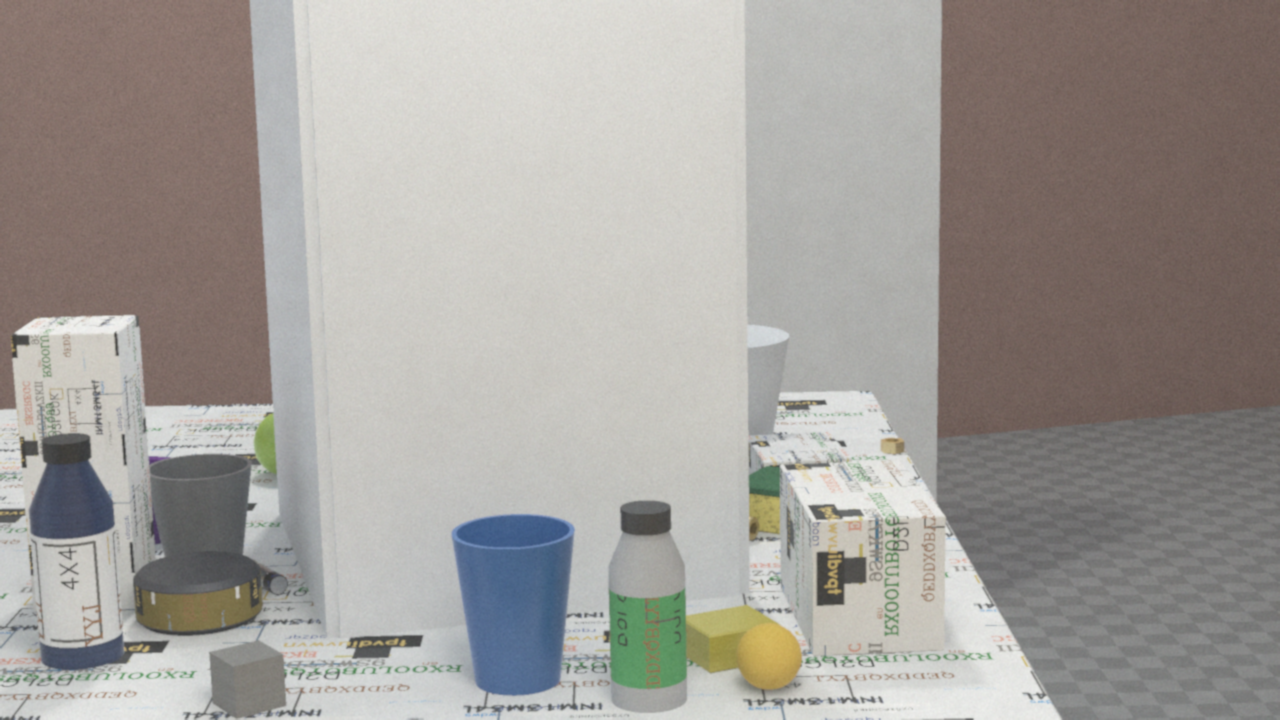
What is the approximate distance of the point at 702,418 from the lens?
1.37m

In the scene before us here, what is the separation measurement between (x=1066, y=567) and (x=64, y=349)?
2789 millimetres

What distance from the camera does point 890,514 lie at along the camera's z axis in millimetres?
1271

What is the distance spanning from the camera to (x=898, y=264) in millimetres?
3399

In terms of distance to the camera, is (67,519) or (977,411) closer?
(67,519)

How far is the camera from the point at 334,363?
1.29 meters

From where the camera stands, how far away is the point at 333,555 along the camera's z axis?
1320 millimetres

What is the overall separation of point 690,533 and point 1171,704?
1.98m

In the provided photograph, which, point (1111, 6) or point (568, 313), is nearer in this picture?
point (568, 313)

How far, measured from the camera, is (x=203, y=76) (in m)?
4.19

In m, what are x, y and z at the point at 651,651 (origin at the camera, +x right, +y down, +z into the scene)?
(0.007, 0.171, 1.182)

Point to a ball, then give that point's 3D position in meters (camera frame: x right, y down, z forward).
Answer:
(769, 656), at (0.077, 0.177, 1.203)

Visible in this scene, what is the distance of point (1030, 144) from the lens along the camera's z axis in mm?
4778

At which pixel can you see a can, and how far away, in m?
(197, 593), 1.331 m

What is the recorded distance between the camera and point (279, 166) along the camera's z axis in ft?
4.62

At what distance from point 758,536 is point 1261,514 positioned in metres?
2.89

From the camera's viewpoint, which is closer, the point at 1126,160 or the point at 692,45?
the point at 692,45

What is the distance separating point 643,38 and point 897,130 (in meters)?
2.10

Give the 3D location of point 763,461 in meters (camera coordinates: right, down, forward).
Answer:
(0.101, 0.083, 1.652)
